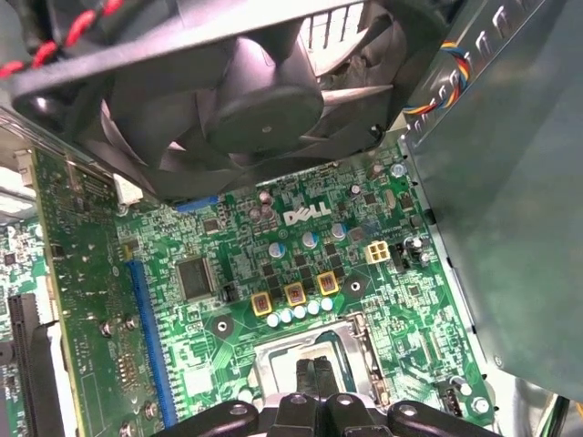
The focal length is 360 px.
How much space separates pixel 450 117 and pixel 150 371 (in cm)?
19.0

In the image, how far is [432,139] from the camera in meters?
0.189

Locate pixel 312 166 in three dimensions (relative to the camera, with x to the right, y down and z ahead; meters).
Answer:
(0.009, -0.025, 0.159)

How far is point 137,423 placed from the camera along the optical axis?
0.500 ft

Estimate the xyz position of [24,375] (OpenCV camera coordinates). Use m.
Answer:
(-0.139, 0.079, 0.185)

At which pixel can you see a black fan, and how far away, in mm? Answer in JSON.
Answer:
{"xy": [246, 101], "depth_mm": 95}

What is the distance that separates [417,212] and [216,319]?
0.420 feet

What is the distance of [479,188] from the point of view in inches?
6.29

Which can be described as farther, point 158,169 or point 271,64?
point 158,169

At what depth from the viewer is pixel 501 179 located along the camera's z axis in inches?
5.63

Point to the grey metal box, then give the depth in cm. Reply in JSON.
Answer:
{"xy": [511, 199], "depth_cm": 14.0}

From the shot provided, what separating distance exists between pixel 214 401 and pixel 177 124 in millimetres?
149

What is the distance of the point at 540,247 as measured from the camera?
0.132 m

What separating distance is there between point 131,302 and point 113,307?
1.9 centimetres

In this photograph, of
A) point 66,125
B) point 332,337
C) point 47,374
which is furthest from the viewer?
point 332,337

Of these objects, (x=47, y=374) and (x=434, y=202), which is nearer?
(x=47, y=374)

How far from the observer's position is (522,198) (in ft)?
0.441

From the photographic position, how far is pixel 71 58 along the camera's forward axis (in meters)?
0.067

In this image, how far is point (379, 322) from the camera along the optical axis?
19.6 centimetres
